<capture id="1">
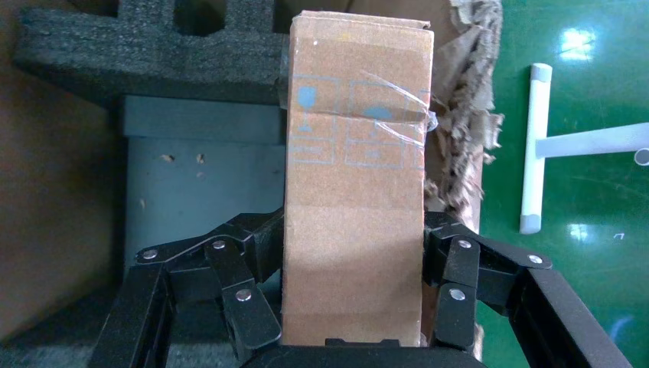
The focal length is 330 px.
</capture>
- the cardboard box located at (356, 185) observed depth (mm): 126
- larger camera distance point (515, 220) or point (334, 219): point (515, 220)
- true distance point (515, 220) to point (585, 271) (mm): 135
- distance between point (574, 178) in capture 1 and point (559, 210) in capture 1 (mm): 45
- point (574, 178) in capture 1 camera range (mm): 447
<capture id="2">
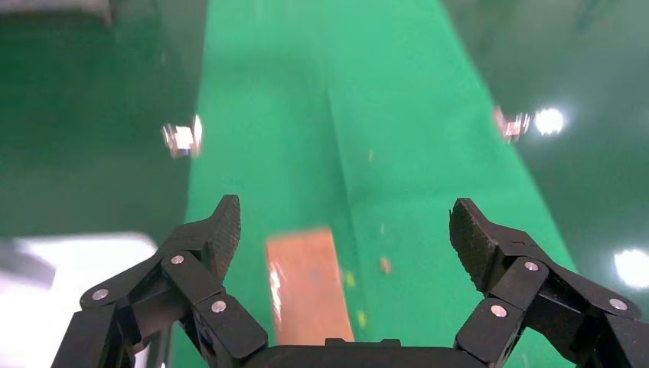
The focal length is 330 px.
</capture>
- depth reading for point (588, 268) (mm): 508
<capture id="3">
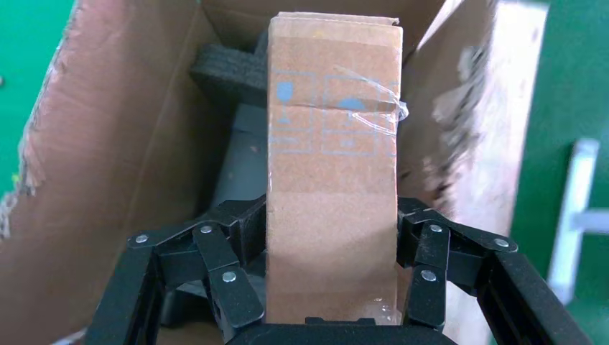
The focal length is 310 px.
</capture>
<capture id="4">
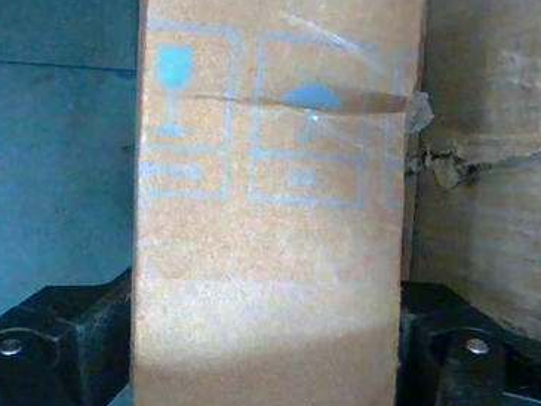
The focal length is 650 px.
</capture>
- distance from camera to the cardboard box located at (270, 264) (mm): 124
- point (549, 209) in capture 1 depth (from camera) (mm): 446
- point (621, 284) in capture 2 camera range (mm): 498
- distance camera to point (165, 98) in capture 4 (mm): 121
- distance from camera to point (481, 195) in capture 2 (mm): 558
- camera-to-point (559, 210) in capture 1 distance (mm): 449
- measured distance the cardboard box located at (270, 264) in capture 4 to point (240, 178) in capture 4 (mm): 17
